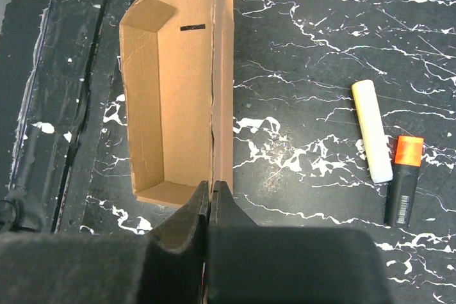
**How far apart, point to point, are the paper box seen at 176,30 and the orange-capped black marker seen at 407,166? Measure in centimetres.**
29.1

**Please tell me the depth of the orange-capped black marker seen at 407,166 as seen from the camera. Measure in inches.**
12.2

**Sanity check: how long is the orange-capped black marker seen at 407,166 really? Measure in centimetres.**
10.2

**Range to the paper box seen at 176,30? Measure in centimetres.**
28.0

